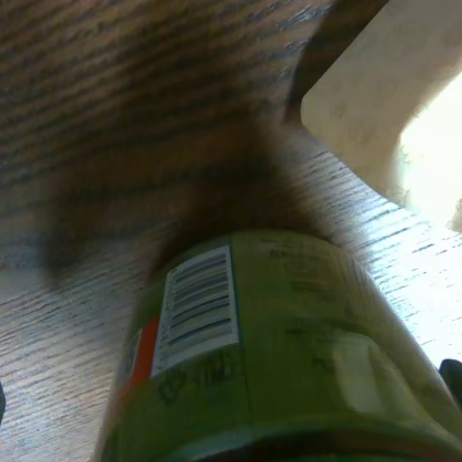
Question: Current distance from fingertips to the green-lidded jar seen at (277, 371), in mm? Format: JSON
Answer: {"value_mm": 43}

